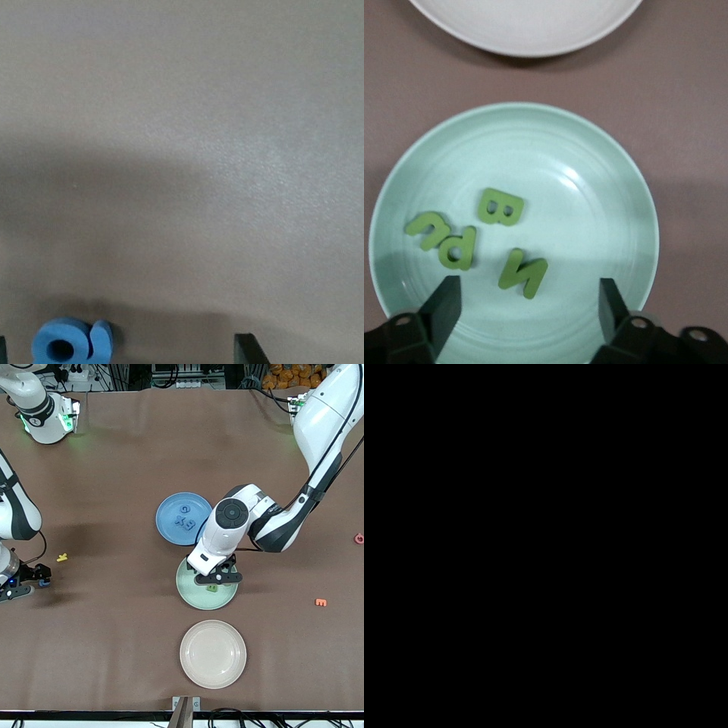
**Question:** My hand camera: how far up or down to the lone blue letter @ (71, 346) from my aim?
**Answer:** Down 0.3 cm

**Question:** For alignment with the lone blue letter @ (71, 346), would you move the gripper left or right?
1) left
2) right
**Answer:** 1

